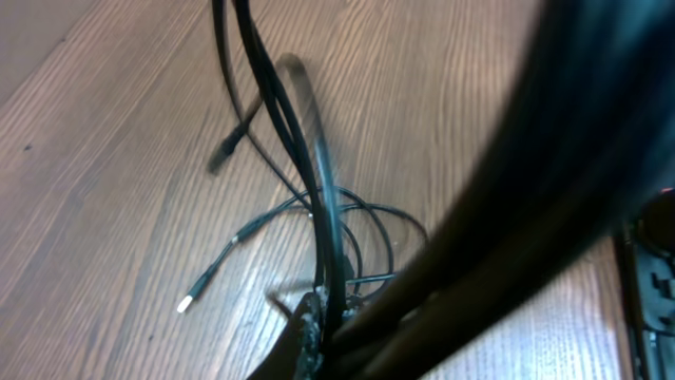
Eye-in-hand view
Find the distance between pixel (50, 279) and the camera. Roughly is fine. 0.34 m
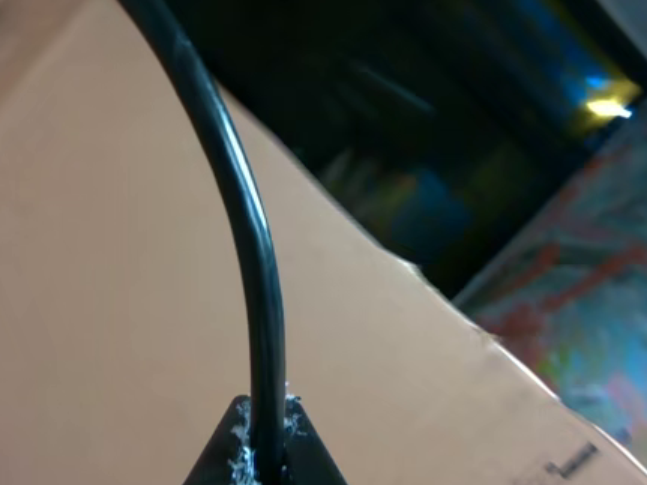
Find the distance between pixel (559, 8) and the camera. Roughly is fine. 2.07 m
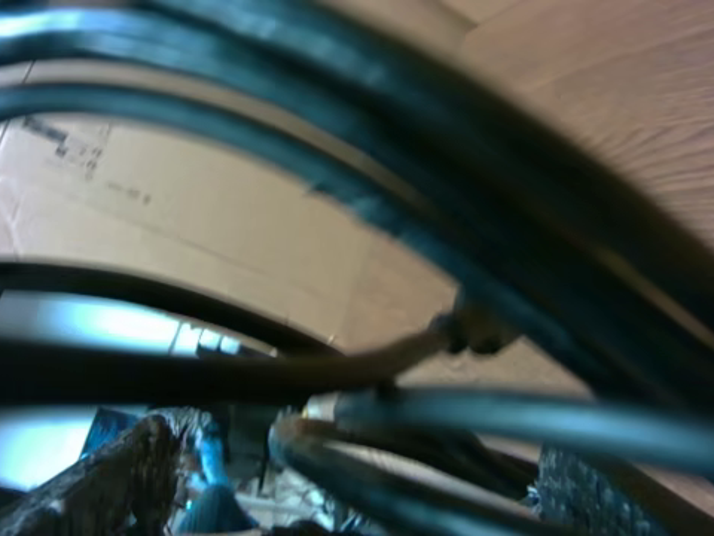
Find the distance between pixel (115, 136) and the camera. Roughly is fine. 0.85 m
